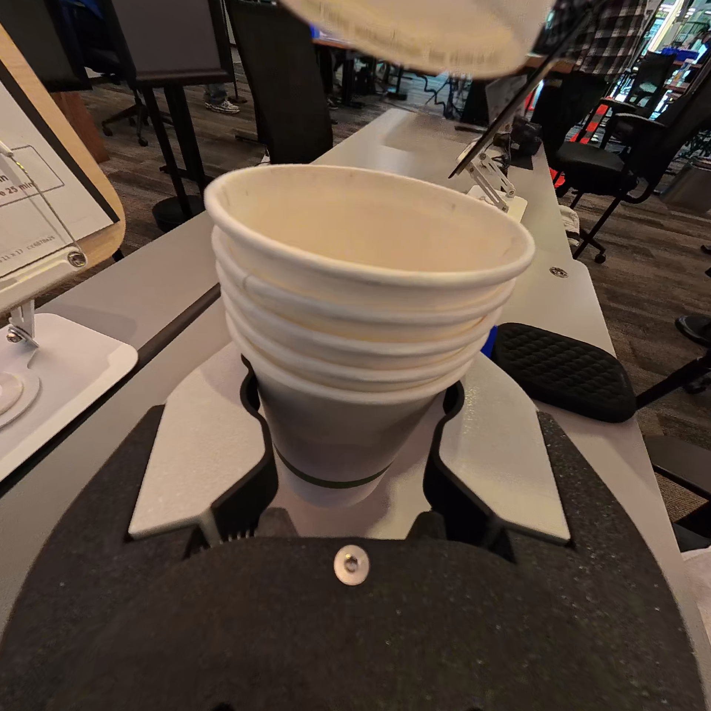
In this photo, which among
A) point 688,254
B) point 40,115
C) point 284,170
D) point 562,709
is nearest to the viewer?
point 562,709

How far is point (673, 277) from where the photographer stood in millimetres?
2137

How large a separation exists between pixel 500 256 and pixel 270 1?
3094 mm

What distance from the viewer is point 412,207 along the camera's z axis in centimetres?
12.2

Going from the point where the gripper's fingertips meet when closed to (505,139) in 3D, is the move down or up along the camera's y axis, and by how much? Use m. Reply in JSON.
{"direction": "up", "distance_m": 0.931}

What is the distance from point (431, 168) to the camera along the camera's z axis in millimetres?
1004

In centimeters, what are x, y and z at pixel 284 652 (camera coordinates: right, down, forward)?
(-1.0, 4.0, 4.0)

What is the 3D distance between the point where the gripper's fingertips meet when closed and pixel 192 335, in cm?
31.4

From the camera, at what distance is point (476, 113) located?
188.4 centimetres

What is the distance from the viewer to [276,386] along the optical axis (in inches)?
3.48

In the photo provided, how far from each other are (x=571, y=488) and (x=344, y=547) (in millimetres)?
52

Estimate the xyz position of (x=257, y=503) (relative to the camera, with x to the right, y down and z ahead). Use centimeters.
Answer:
(-2.3, 3.5, 7.1)

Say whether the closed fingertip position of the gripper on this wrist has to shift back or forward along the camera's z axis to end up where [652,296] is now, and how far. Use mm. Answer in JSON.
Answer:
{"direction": "forward", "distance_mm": 1795}

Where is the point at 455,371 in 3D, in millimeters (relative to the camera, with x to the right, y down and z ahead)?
(29, 5, 86)

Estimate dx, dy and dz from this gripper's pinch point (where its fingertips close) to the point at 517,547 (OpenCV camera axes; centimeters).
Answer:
(3.1, 4.4, -8.8)

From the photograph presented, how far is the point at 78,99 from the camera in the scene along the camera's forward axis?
2036 millimetres

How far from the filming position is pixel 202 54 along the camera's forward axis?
655 mm

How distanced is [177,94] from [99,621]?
38.51 inches

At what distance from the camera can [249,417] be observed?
0.271 ft

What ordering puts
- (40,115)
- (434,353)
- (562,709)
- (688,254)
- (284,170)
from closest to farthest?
1. (562,709)
2. (434,353)
3. (284,170)
4. (40,115)
5. (688,254)

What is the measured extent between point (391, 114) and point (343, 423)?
1807 millimetres

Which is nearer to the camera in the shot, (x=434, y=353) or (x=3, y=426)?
(x=434, y=353)

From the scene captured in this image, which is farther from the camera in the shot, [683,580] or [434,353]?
[683,580]

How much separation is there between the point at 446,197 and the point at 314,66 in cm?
145.2

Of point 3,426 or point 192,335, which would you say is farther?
point 192,335

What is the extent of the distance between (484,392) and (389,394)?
0.036 meters

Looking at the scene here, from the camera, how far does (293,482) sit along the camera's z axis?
0.136 meters
